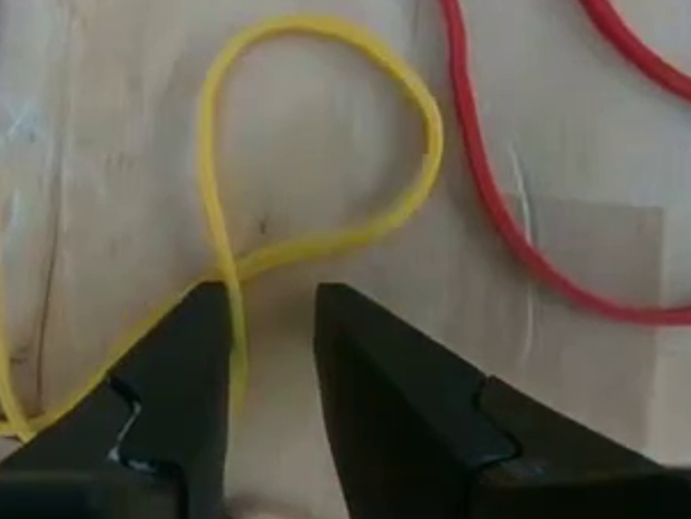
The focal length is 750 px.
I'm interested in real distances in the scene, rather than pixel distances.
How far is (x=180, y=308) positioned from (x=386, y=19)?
0.051 m

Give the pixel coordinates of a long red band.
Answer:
[607, 19]

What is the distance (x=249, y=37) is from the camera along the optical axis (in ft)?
0.349

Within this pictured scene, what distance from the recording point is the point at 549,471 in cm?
6.5

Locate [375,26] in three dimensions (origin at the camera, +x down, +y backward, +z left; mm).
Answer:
(-34, -108, -4)

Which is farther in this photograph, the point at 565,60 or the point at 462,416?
the point at 565,60

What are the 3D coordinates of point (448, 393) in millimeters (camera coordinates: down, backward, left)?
(13, -79, -10)

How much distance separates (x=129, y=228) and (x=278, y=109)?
2.9 cm

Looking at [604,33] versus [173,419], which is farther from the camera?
[604,33]

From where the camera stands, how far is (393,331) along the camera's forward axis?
94 mm

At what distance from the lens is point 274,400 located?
0.371ft

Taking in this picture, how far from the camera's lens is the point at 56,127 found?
10.8 cm

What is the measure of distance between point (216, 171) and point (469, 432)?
0.056 m

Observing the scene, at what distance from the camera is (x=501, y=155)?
11.0cm

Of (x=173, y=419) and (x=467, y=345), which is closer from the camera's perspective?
(x=173, y=419)

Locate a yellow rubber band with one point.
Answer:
(324, 132)

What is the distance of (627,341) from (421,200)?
34 mm

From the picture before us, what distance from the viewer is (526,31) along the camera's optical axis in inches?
4.27

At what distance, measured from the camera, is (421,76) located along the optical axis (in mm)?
109
